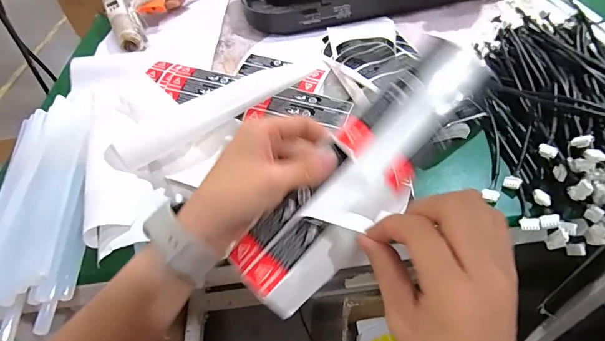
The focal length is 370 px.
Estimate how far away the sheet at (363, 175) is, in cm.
27.6
